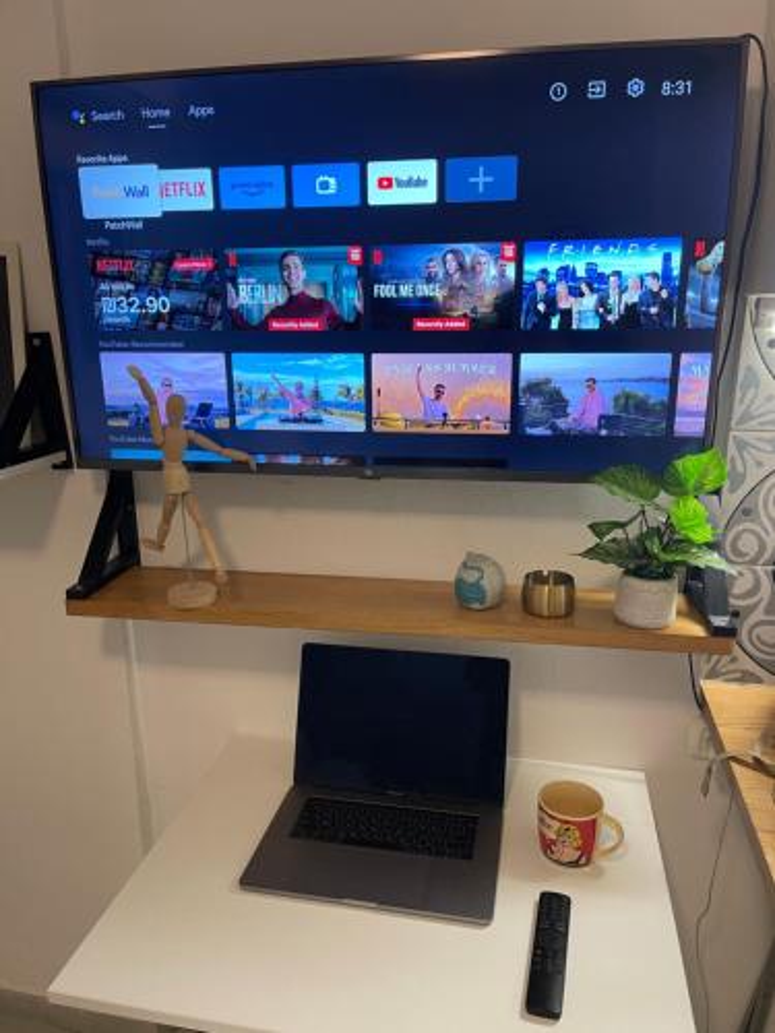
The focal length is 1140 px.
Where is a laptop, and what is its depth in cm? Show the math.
Position in the image: (393, 784)
Edges: (360, 903), (428, 653)
Size in pixels = √((428 − 360)² + (903 − 653)²) = 259 px
Actual size ≈ 38.8 cm
Depth = focal length × actual size / size in pixels = 1140 × 38.8 / 259 = 170.8 cm
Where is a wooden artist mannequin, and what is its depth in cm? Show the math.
Position in the image: (178, 470)
Edges: (135, 366), (218, 583)
Size in pixels = √((218 − 135)² + (583 − 366)²) = 232 px
Actual size ≈ 32.9 cm
Depth = focal length × actual size / size in pixels = 1140 × 32.9 / 232 = 161.7 cm
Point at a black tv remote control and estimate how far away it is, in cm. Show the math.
Position in the image: (548, 955)
Edges: (542, 1017), (554, 893)
Size in pixels = √((554 − 542)² + (1017 − 893)²) = 125 px
Actual size ≈ 15.5 cm
Depth = focal length × actual size / size in pixels = 1140 × 15.5 / 125 = 141.4 cm
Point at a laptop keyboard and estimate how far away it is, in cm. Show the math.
Position in the image: (387, 827)
Edges: (298, 817), (474, 837)
Size in pixels = √((474 − 298)² + (837 − 817)²) = 177 px
Actual size ≈ 25.5 cm
Depth = focal length × actual size / size in pixels = 1140 × 25.5 / 177 = 164.2 cm
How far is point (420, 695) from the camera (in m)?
1.73
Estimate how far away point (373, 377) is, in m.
1.59
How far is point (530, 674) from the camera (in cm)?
177.0
